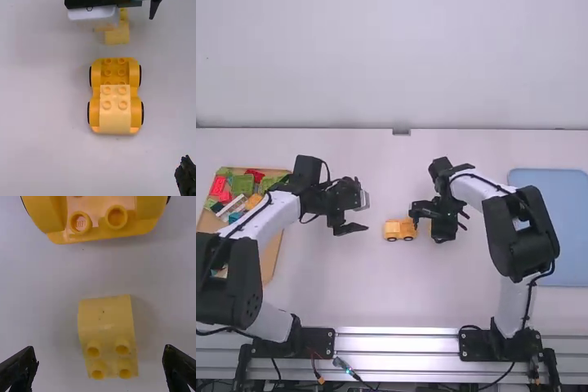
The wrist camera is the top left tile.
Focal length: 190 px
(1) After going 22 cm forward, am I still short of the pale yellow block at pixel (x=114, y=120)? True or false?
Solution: false
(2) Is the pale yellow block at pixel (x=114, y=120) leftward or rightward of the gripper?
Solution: right
